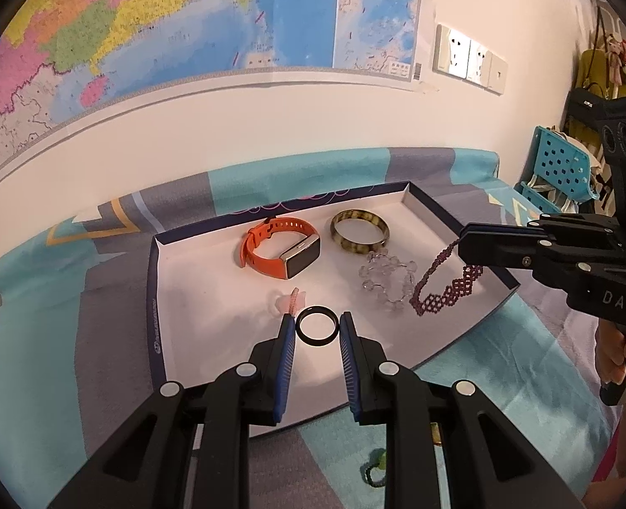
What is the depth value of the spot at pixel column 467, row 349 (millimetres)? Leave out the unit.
170
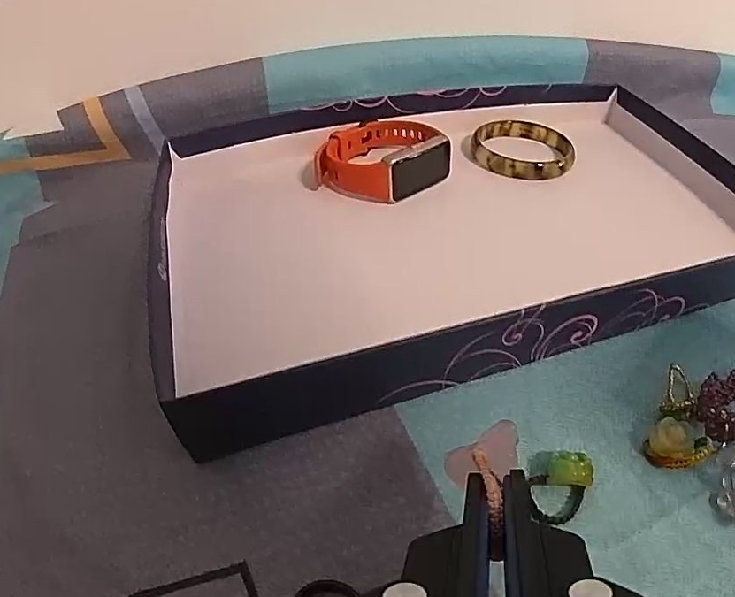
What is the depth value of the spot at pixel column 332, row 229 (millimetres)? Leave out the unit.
254
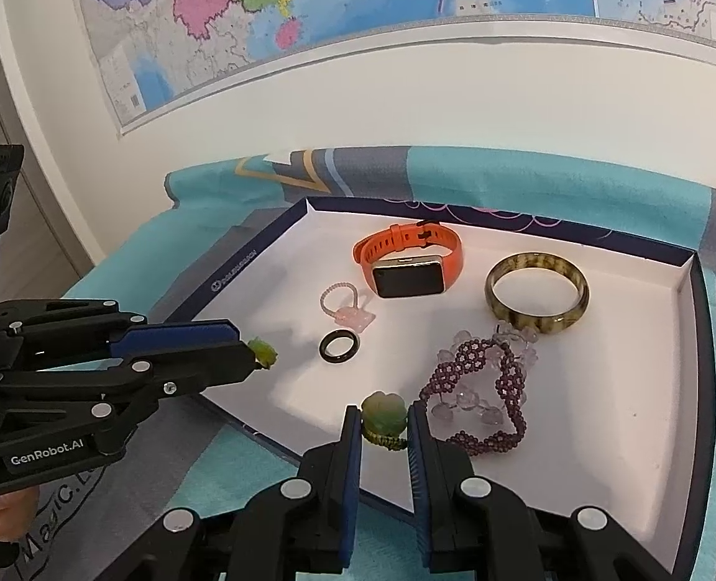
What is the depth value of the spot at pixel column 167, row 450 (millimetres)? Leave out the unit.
189
